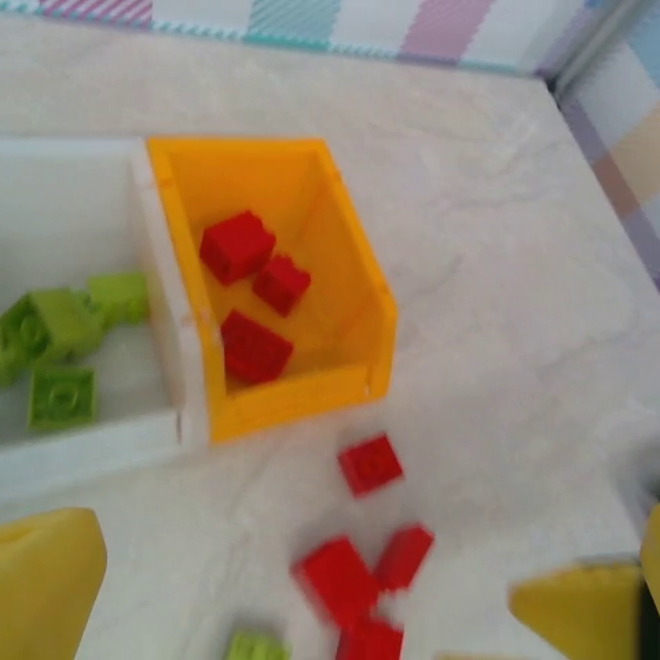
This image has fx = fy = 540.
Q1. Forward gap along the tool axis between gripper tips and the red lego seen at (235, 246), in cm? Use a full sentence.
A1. Along the tool axis, the red lego seen at (235, 246) sits beyond the tool tip by 28.3cm.

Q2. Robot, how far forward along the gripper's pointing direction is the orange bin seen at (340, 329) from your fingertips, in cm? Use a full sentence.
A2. Moving straight along its axis, the tool tip reaches the level of the orange bin seen at (340, 329) after 27.9cm.

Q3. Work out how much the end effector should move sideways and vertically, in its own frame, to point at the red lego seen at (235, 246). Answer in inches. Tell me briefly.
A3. The gripper should go 3.5in to the left and 1.4in down.

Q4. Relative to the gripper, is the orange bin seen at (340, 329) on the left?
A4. yes

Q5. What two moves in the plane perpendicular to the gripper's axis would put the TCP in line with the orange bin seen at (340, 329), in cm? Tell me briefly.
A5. Go 1.9cm to the left and 9.5cm down.

